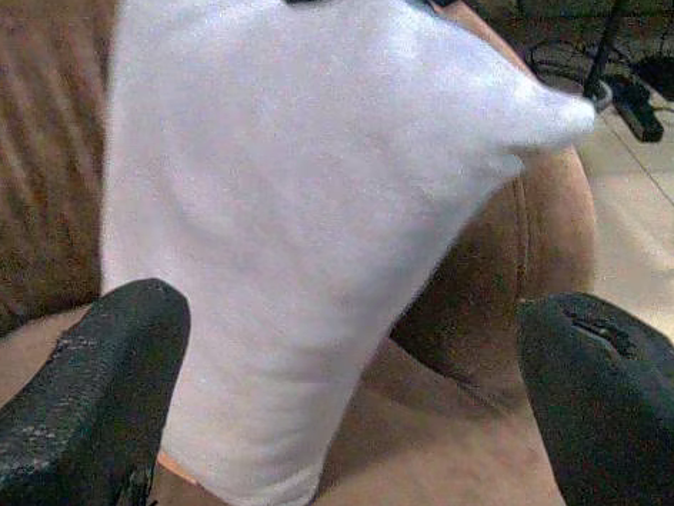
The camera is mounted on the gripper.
**Question:** Depth check: which is nearer the camera, the pillow at (297,183) or point (43,56)?
**Answer:** the pillow at (297,183)

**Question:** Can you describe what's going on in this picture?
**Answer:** A gripper with two dark fingers is reaching toward a pale cushion with a pointed corner, which is resting on a brown couch. In the upper right, some dark cables and a thin pole can be seen on a light tiled floor.

**Question:** Looking at this photo, what's the depth of point (90,505)? A rough figure will do.
**Answer:** 0.06 m

**Question:** What's the range from the camera to point (470,352)? A rough figure will do.
**Answer:** 0.58 m

**Question:** At what distance from the camera does point (4,428) appear? A rough figure will do.
**Answer:** 0.06 m

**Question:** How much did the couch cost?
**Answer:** I can't tell what the couch cost from a photo.

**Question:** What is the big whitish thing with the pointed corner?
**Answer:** It looks like a pillow or cushion.

